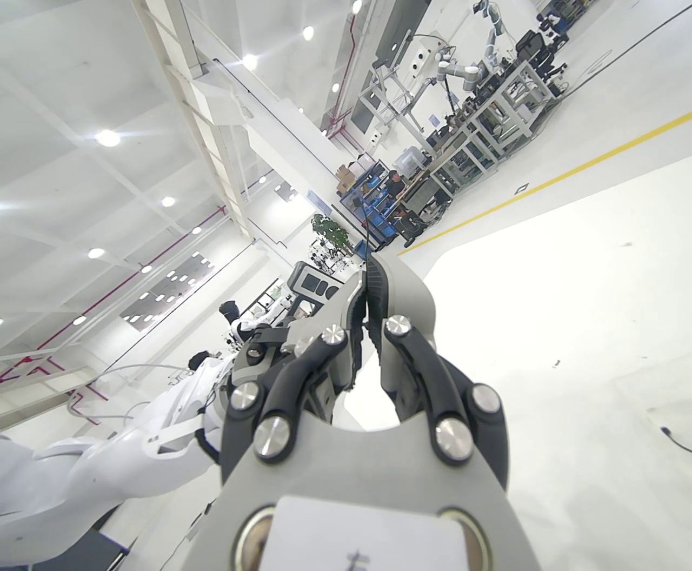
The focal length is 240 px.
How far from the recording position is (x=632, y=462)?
0.636ft

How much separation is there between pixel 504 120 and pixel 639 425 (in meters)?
4.499

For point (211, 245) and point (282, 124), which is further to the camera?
point (211, 245)

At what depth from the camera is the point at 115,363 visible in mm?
5447

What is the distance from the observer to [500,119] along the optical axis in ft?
11.865

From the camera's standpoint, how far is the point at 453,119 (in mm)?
4034

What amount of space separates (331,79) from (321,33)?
0.838m

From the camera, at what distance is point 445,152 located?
13.359 feet

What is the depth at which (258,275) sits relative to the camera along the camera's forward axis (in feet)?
22.448

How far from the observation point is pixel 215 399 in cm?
22.7

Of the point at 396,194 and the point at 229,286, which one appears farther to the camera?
the point at 229,286

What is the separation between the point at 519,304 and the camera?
1.356 feet

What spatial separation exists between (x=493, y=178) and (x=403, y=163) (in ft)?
5.282

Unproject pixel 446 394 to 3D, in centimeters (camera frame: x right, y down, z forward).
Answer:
(2.2, 3.5, 6.6)

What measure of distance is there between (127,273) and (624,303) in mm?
8086

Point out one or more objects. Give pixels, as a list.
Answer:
- zip tie (366, 232)

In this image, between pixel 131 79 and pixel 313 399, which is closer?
pixel 313 399

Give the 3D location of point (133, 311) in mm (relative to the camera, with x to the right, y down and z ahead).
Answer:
(-5650, 1067, 5849)
